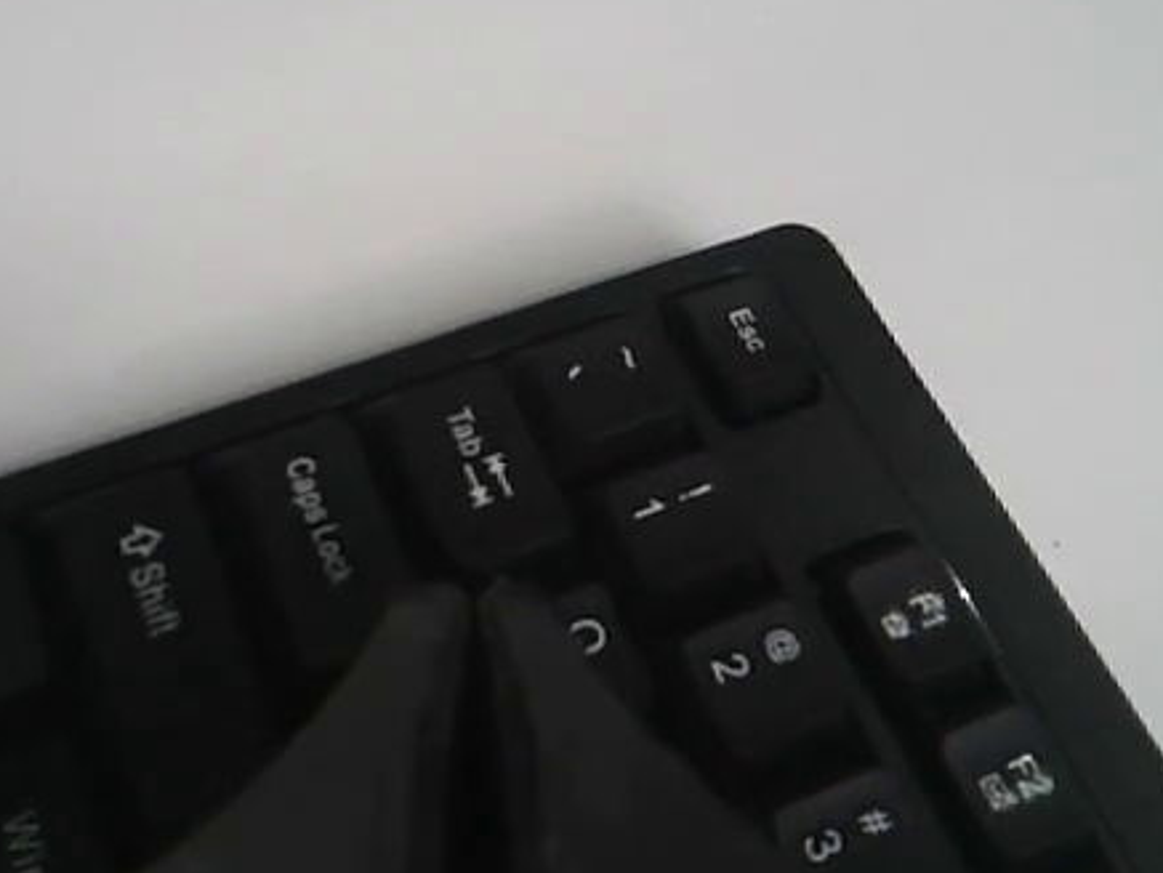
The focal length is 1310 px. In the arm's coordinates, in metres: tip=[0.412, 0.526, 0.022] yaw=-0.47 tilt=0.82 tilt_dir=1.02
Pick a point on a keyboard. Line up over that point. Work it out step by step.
Keyboard: at (137, 565)
Where the gripper would land: (438, 799)
Offset right in the image ≈ -0.034 m
Offset up in the image ≈ 0.020 m
Image right, in the arm's axes = (cos(yaw), sin(yaw)) = (cos(-0.47), sin(-0.47)) = (0.892, -0.453)
Image up, in the arm's axes = (-sin(yaw), cos(yaw)) = (0.453, 0.892)
Move = offset right · image right + offset up · image up = -0.034 · (0.892, -0.453) + 0.020 · (0.453, 0.892) = (-0.021, 0.033) m
Goal = tip + move = (0.412, 0.526) + (-0.021, 0.033) = (0.391, 0.559) m
Distance to move = √((-0.021)² + 0.033²) = 0.039 m
Lined up before moving (within 0.02 m)? 0.039 ≥ 0.02, so no
